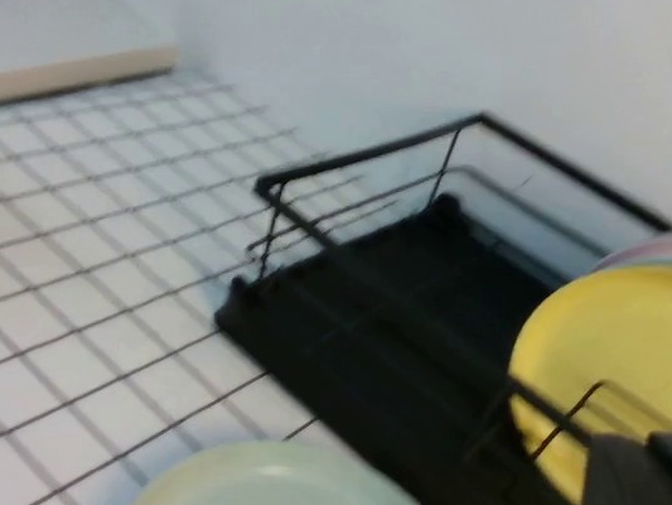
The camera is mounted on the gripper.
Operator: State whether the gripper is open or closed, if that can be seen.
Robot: It can't be told from this photo, as too little of the gripper is clearly in view.
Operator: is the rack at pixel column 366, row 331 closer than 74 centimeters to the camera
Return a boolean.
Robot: true
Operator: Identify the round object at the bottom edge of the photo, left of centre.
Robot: It is a pale green round item that looks like a plate or bowl.
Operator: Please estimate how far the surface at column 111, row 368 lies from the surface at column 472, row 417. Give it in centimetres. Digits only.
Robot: 24
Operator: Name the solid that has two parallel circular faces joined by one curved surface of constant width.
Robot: That solid is a cylinder.
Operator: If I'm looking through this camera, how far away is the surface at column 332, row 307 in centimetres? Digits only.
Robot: 58
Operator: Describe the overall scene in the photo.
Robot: A black wire dish rack with a dark tray at its base stands on a white surface marked with a grid of dark lines, next to a plain pale wall. A yellow round dish sits in the rack at the right, with a pinkish one partly visible behind it. A pale green round item is in the foreground, and part of a pale object with a beige edge shows in the upper left corner.
